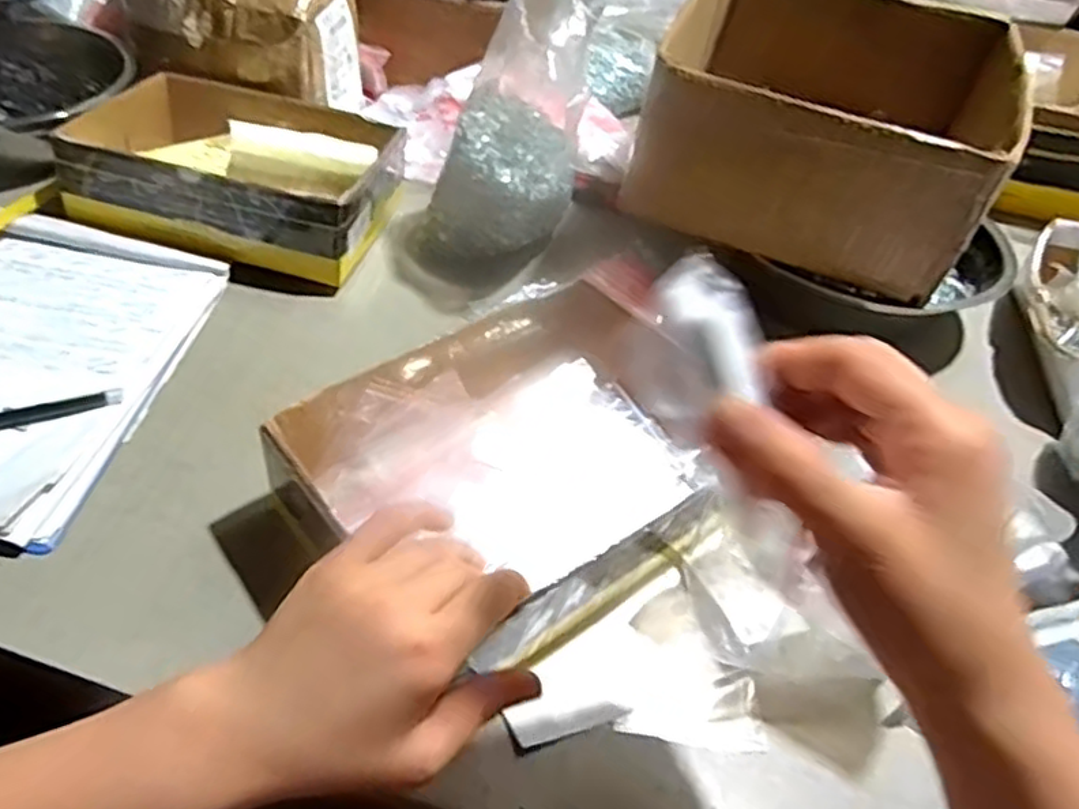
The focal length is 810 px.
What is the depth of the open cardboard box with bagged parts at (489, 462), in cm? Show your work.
Edge pixels: (269, 483), (642, 307)
Actual size ~ 24.8 cm
Apparent size = sqrt((642 - 269)**2 + (483 - 307)**2) = 412 px
Depth = focal length * actual size / apparent size = 810 * 24.8 / 412 = 48.8 cm
